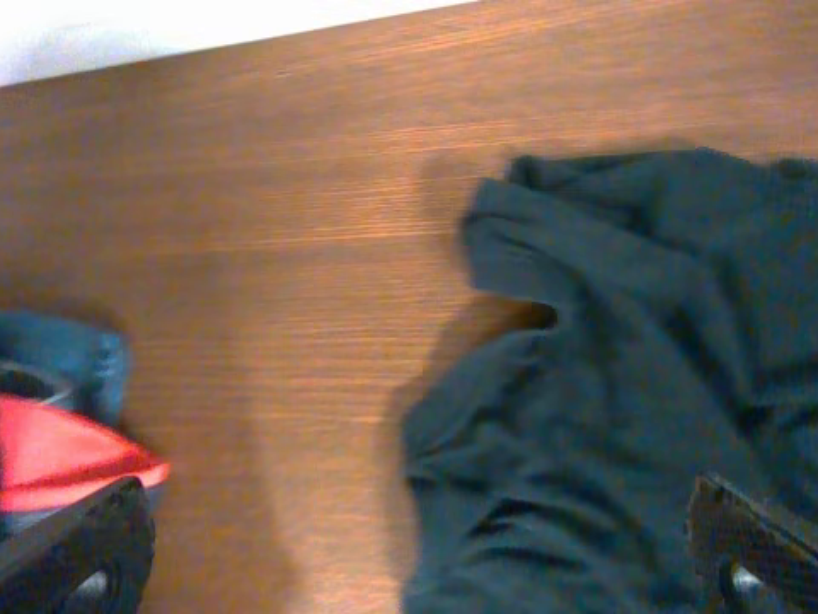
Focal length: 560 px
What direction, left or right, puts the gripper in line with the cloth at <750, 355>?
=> Right
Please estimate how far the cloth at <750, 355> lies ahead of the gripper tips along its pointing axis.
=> 150 mm
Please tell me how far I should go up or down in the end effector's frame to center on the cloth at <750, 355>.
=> 60 mm down
